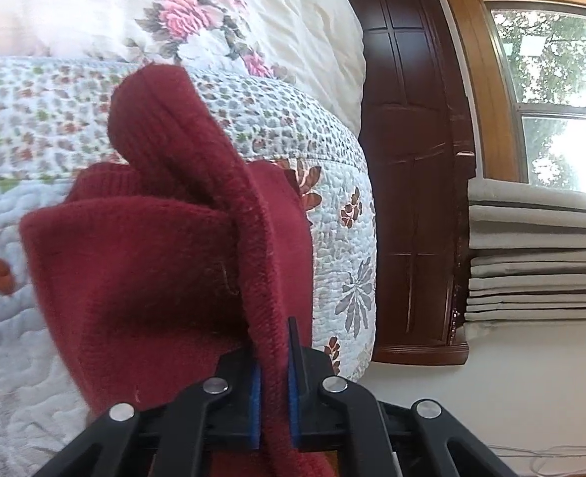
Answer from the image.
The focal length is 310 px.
Q1. If I drew a straight line from the surface at (x=89, y=44) to the surface at (x=263, y=29), how long would it be?
A1. about 42.1 cm

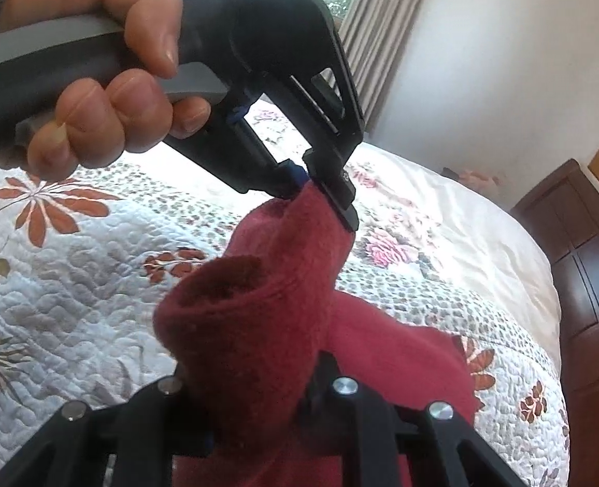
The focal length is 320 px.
Q2. If I drew a straight line from the surface at (x=451, y=64) to the surface at (x=175, y=423), how long would it be?
A2. about 187.4 cm

